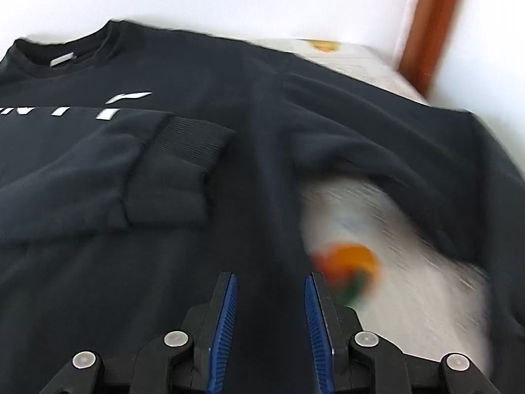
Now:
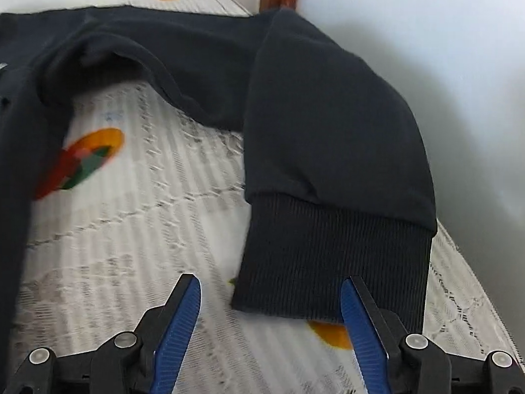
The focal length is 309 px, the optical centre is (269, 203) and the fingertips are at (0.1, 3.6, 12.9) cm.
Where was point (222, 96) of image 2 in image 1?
[454, 222]
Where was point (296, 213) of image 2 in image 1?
out of view
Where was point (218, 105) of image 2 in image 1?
[457, 236]
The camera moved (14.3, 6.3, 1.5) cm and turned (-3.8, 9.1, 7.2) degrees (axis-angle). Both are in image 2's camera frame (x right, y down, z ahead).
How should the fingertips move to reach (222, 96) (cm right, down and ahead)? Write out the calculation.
In image 1: (454, 222)
Lens distortion: too large to triangulate
Estimated depth ≈ 20.7 cm
Right of the camera ≈ -3.3 cm
Down from the camera ≈ -7.5 cm
From the fingertips = (right, down, depth) - fingertips = (-3.3, -7.5, 20.7) - (0.1, 3.6, 12.9) = (-3.4, -11.1, 7.8) cm
Is that point where the fingertips would close? no
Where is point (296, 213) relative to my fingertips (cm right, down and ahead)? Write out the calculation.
In image 1: out of view, so can't triangulate
Estimated depth ≈ 15.0 cm
Right of the camera = (x - centre x) * depth / focal length = (296 - 269) * 15.0 / 309 = 1.3 cm
Down from the camera = (y - centre y) * depth / focal length = (213 - 203) * 15.0 / 309 = 0.5 cm
From the fingertips = (right, down, depth) - fingertips = (1.3, 0.5, 15.0) - (0.1, 3.6, 12.9) = (1.2, -3.1, 2.1) cm
Is that point where the fingertips would close? no
